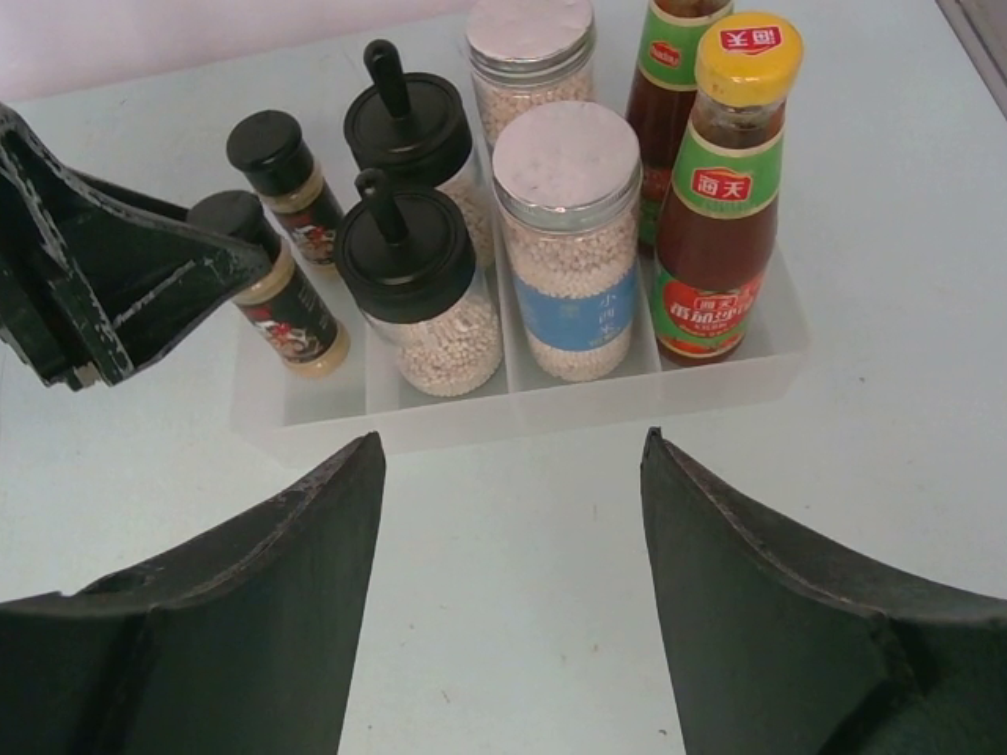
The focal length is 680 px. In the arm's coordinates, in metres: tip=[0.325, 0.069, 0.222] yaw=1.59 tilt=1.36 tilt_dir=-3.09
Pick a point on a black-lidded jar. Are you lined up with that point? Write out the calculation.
Black-lidded jar: pixel (282, 305)
Spot straight below the gripper: (580, 600)
Error right in the image ≈ -0.132 m
Error up in the image ≈ 0.128 m
Image right, in the arm's axes = (cos(yaw), sin(yaw)) = (cos(1.59), sin(1.59)) = (-0.019, 1.000)
Image up, in the arm's axes = (-sin(yaw), cos(yaw)) = (-1.000, -0.019)
Move = error right · image right + error up · image up = -0.132 · (-0.019, 1.000) + 0.128 · (-1.000, -0.019) = (-0.125, -0.134) m
New position = tip + move = (0.325, 0.069) + (-0.125, -0.134) = (0.200, -0.065) m
Distance to move = √((-0.125)² + (-0.134)²) = 0.183 m
Lined up (within 0.02 m)? 0.183 ≥ 0.02, so no
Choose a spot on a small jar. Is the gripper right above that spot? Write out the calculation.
Small jar: pixel (568, 153)
Spot straight below the gripper: (580, 600)
Error right in the image ≈ 0.014 m
Error up in the image ≈ 0.141 m
Image right, in the arm's axes = (cos(yaw), sin(yaw)) = (cos(1.59), sin(1.59)) = (-0.019, 1.000)
Image up, in the arm's axes = (-sin(yaw), cos(yaw)) = (-1.000, -0.019)
Move = error right · image right + error up · image up = 0.014 · (-0.019, 1.000) + 0.141 · (-1.000, -0.019) = (-0.141, 0.011) m
New position = tip + move = (0.325, 0.069) + (-0.141, 0.011) = (0.184, 0.080) m
Distance to move = √((-0.141)² + 0.011²) = 0.141 m
Lined up (within 0.02 m)? 0.141 ≥ 0.02, so no
